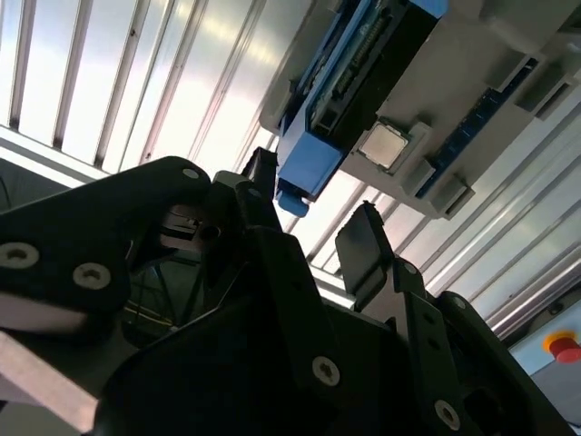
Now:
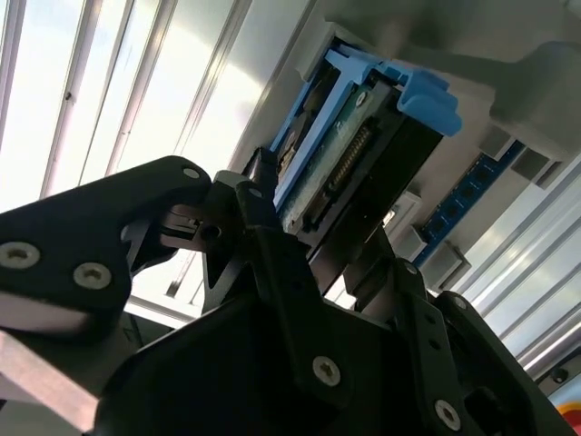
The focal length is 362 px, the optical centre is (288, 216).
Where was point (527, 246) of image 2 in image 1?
[530, 182]
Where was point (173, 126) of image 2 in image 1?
[219, 60]
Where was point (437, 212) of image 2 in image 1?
[445, 144]
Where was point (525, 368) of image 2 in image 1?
[524, 303]
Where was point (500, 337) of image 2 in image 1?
[502, 271]
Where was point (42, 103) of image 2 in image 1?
[111, 37]
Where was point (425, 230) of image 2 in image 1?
[434, 160]
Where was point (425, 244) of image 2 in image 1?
[434, 170]
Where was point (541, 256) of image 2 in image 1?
[542, 192]
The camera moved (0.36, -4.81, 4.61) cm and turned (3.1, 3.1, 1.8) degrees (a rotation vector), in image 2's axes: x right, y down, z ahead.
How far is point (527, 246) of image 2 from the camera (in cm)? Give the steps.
Same point in image 1: (530, 182)
Lens distortion: small
Without the rotation = (530, 182) rotated by (-3.1, -3.1, -1.8) degrees = (501, 195)
Disparity in y = 195 - 246 = -51 px
Pixels from centre = 195 - 216 = -21 px
Depth = (focal length × move down - pixels from centre × move ahead) / disparity = (362 × (-4.81) - (-21) × 4.61) / (-51) = (-1741.22 - (-96.81)) / (-51) = -1644.41 / (-51) = 32.2 cm
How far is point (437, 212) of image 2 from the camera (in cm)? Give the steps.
Same point in image 1: (445, 144)
Lens distortion: small
Without the rotation = (445, 144) rotated by (-3.1, -3.1, -1.8) degrees = (419, 161)
Disparity in y = 161 - 212 = -51 px
Pixels from centre = 161 - 216 = -55 px
Depth = (focal length × move down - pixels from centre × move ahead) / disparity = (362 × (-4.81) - (-55) × 4.61) / (-51) = (-1741.22 - (-253.55)) / (-51) = -1487.67 / (-51) = 29.2 cm
